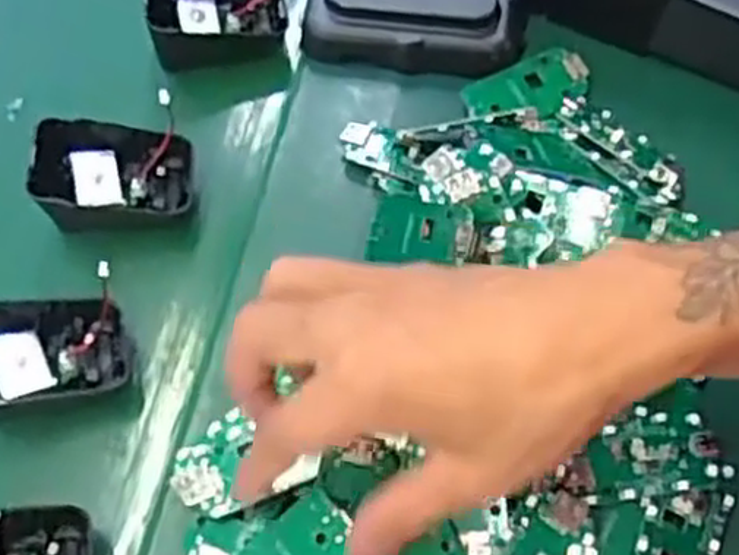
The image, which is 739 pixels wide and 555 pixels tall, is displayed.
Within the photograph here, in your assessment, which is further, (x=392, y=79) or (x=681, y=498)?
(x=392, y=79)

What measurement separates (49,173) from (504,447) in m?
0.24

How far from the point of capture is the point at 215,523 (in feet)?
1.28

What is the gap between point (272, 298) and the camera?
350 mm

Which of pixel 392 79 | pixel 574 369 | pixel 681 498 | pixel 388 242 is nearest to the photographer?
pixel 574 369

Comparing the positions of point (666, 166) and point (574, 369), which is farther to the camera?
point (666, 166)

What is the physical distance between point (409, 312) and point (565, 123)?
7.49 inches

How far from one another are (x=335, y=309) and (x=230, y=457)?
0.09 m

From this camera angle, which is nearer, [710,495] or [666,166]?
[710,495]

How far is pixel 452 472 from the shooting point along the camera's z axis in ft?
1.06

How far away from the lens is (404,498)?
33.7 centimetres

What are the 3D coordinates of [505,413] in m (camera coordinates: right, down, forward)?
(0.042, 0.042, 0.309)

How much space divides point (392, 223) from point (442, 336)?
0.14 metres

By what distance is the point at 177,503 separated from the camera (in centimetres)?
39.6

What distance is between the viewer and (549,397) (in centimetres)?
30.6

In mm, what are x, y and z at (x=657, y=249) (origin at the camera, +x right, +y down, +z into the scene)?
(97, -9, 336)

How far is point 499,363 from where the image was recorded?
0.30m

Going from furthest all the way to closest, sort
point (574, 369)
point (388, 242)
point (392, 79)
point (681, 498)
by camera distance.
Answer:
point (392, 79) → point (388, 242) → point (681, 498) → point (574, 369)

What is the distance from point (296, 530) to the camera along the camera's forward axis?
0.38 metres

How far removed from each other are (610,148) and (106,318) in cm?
23.9

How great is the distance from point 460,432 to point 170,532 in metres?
0.14

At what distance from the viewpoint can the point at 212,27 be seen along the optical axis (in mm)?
498

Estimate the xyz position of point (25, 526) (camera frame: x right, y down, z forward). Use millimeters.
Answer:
(-130, 94, 389)
